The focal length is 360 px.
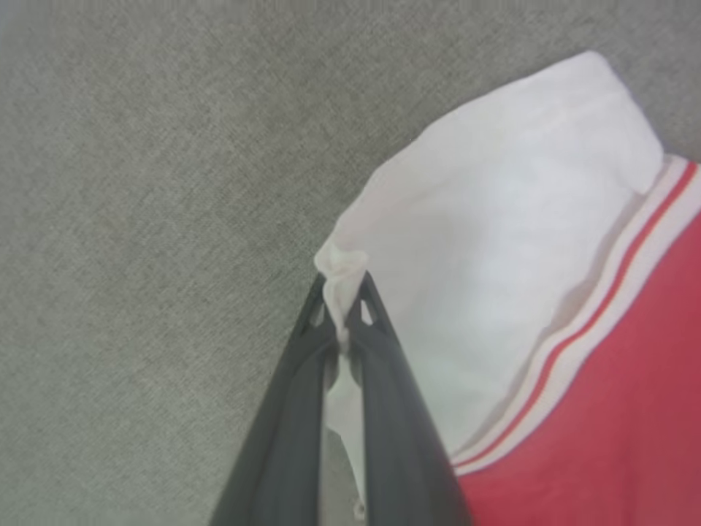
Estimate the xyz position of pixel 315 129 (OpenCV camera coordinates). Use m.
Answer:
(-0.012, -0.047, 0.124)

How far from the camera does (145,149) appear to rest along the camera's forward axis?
0.442ft

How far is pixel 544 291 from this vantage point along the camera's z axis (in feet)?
0.408

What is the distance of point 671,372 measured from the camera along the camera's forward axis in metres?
0.128

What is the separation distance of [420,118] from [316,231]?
5.4 centimetres

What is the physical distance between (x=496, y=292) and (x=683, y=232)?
6.4 cm

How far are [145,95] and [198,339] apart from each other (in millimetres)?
96

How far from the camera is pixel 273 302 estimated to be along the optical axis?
0.461 feet

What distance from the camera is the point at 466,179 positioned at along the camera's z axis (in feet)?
0.393

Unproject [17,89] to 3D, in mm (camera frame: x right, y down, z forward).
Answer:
(-135, -70, 141)

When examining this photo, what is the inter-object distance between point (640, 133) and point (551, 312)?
0.066 metres

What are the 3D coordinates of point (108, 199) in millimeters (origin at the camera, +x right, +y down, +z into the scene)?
(-95, -25, 141)

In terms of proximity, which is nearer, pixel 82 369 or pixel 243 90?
pixel 243 90

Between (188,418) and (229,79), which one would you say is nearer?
(229,79)

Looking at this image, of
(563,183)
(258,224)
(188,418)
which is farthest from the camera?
(188,418)

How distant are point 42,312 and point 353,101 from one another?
0.525 feet

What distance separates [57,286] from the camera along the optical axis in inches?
6.03

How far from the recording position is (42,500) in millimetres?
184

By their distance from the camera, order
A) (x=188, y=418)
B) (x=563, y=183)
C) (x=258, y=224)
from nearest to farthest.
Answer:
(x=563, y=183) → (x=258, y=224) → (x=188, y=418)

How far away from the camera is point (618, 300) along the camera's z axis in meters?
0.120

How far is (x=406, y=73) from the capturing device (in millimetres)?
116

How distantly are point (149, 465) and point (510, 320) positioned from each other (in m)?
0.172

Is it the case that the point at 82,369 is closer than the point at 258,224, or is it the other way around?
the point at 258,224
